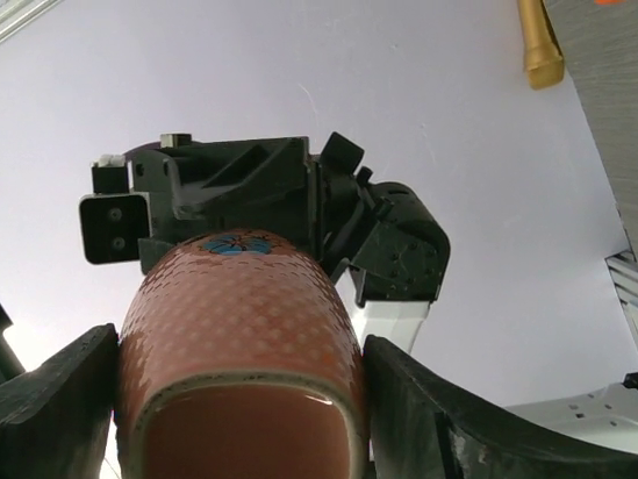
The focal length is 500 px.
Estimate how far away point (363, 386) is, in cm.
11.8
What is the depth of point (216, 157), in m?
0.252
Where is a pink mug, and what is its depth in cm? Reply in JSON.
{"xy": [244, 435], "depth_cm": 10.9}
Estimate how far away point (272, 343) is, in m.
0.112
